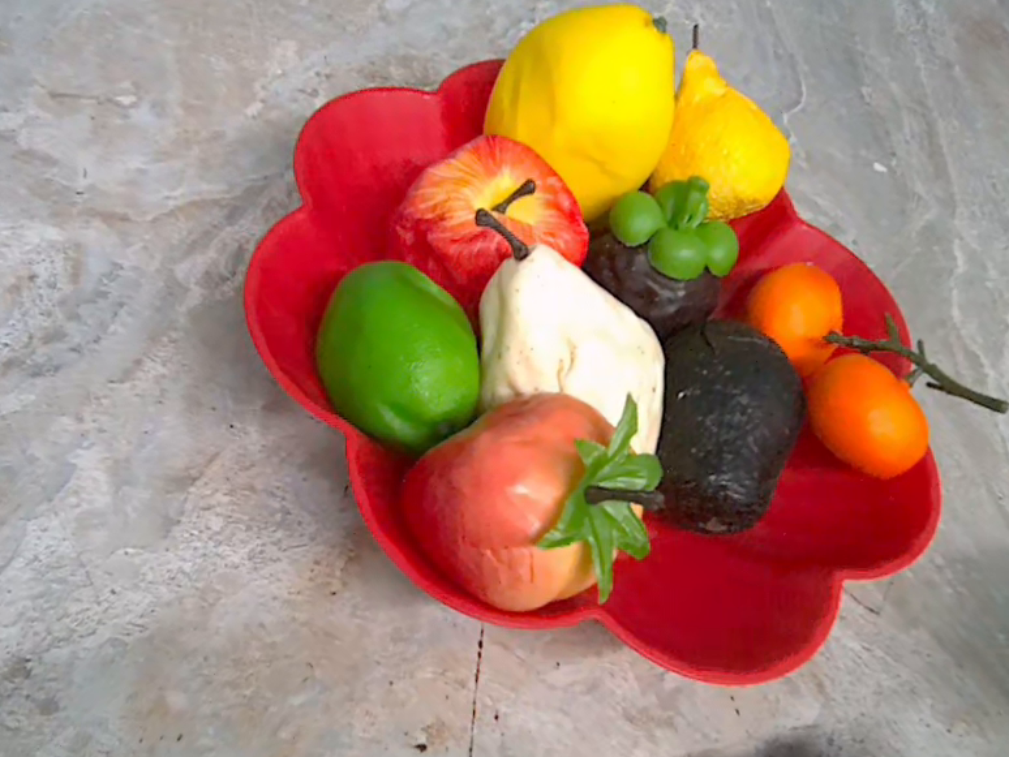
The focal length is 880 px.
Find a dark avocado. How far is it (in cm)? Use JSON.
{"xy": [728, 379], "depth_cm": 30.1}
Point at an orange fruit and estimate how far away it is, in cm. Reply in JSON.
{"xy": [867, 417], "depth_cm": 29.6}
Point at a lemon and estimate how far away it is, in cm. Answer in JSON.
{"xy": [580, 97], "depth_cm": 32.2}
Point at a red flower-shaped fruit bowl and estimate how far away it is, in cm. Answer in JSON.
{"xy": [728, 607], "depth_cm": 27.7}
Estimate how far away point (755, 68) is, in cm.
53.0
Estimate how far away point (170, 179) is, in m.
0.362
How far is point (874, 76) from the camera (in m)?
0.562
